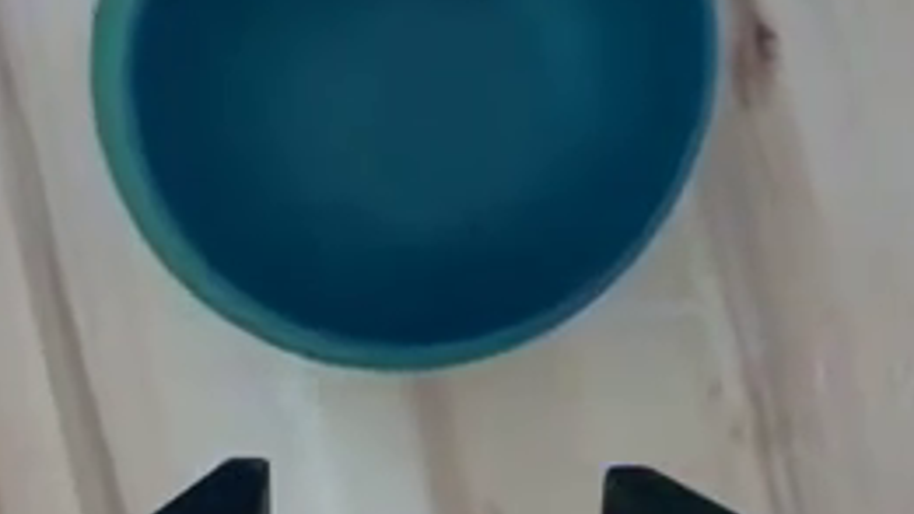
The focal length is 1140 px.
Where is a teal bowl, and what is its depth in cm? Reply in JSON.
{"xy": [404, 57], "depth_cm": 33.7}
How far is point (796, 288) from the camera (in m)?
0.38
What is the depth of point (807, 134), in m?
0.38
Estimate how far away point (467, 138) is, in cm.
33.7
